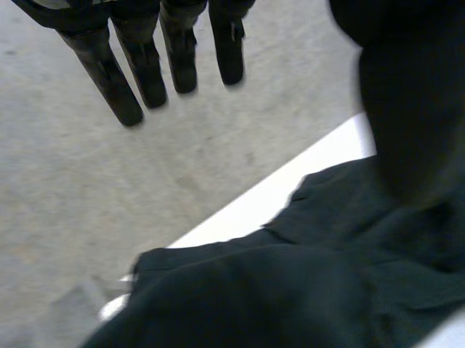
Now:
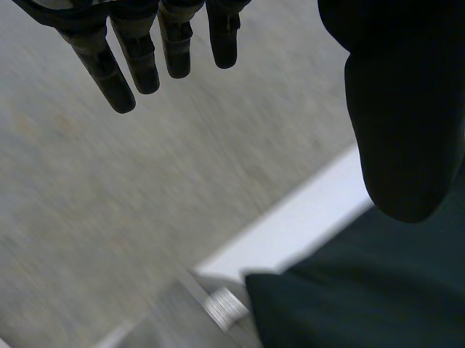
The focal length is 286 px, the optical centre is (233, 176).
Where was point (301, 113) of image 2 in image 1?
[235, 127]
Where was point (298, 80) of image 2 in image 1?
[232, 96]
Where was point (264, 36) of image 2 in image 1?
[199, 51]
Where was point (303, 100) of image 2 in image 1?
[237, 115]
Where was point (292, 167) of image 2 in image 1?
[225, 179]
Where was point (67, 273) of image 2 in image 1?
out of view
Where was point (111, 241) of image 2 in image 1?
[19, 248]
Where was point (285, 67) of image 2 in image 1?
[219, 82]
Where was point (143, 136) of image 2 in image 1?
[65, 138]
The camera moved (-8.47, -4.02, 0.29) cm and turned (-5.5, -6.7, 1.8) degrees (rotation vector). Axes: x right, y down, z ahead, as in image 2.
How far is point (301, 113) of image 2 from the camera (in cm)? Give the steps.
In image 1: (235, 127)
Lens distortion: small
Without the rotation = (235, 127) rotated by (5.5, 6.7, -1.8) degrees = (267, 97)
Shift in x = 267 − 301 = -34 px
Pixels from centre = 267 − 233 = 34 px
Depth = (focal length × move right − pixels from centre × move ahead) ÷ shift = (286 × (-8.47) − 34 × 0.29) ÷ (-34) = (-2422.42 − 9.86) ÷ (-34) = -2432.28 ÷ (-34) = 71.5 cm
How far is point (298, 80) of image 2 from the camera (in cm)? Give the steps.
In image 1: (232, 96)
Lens distortion: small
Without the rotation = (232, 96) rotated by (5.5, 6.7, -1.8) degrees = (263, 64)
Shift in x = 263 − 298 = -35 px
Pixels from centre = 263 − 233 = 30 px
Depth = (focal length × move right − pixels from centre × move ahead) ÷ shift = (286 × (-8.47) − 30 × 0.29) ÷ (-35) = (-2422.42 − 8.7) ÷ (-35) = -2431.12 ÷ (-35) = 69.5 cm
